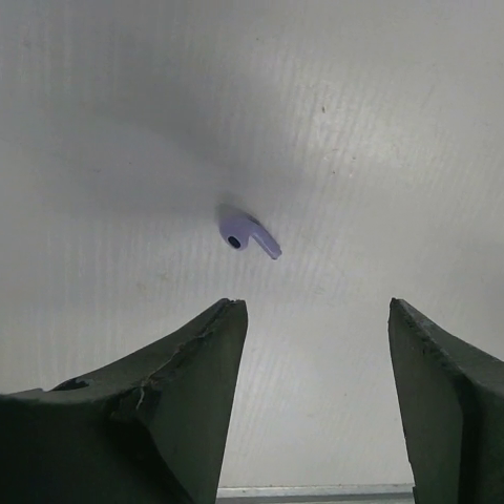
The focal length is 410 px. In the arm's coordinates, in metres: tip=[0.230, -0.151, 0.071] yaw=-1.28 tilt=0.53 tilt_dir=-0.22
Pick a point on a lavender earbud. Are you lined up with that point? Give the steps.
Lavender earbud: at (237, 226)
Going straight down, the gripper lands at: (284, 247)
Gap right in the image ≈ -0.021 m
Gap up in the image ≈ 0.016 m
Image right, in the arm's axes = (cos(yaw), sin(yaw)) = (cos(-1.28), sin(-1.28)) = (0.287, -0.958)
Image up, in the arm's axes = (-sin(yaw), cos(yaw)) = (0.958, 0.287)
Move = gap right × image right + gap up × image up = -0.021 × (0.287, -0.958) + 0.016 × (0.958, 0.287) = (0.009, 0.025) m
Goal = tip + move = (0.230, -0.151) + (0.009, 0.025) = (0.239, -0.126) m
Distance to move = √(0.009² + 0.025²) = 0.027 m
Lined up (within 0.02 m)? 0.027 ≥ 0.02, so no
